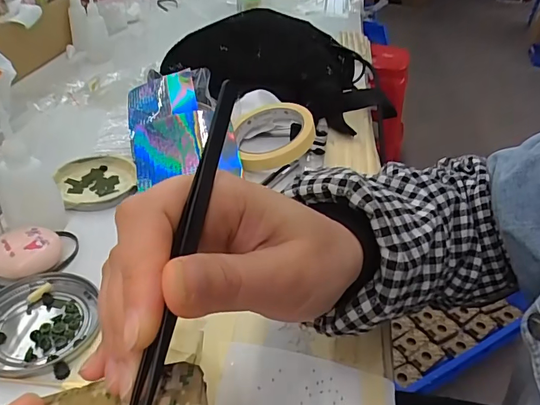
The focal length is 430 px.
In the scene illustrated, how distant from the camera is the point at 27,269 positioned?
0.310 metres

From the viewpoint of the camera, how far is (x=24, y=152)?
32.6cm

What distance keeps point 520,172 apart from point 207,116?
301 mm

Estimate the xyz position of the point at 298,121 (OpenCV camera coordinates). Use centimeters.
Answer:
(3.2, -9.1, 48.9)

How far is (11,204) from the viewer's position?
336 mm

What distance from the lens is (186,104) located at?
1.505 ft

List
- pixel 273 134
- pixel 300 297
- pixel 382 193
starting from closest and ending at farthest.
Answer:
1. pixel 300 297
2. pixel 382 193
3. pixel 273 134

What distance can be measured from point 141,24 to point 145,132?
2.078ft

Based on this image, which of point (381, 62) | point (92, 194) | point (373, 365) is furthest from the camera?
point (381, 62)

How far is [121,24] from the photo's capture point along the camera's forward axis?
2.851ft

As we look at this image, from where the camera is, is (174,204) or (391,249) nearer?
(174,204)

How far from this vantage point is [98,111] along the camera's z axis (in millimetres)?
542

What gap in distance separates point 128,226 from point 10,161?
0.240 metres

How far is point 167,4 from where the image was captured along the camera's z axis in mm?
1068

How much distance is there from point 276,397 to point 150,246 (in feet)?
0.535

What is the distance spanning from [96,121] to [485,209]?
436mm

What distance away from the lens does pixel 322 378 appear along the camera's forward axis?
26.7 cm

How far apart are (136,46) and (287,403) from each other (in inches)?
36.73

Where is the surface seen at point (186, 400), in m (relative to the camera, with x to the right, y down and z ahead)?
(-0.027, 0.065, 0.141)

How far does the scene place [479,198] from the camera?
0.321m

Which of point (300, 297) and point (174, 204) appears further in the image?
point (300, 297)

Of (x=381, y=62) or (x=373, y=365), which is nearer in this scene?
(x=373, y=365)

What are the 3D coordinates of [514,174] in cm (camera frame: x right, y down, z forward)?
(16.6, -1.9, 29.6)
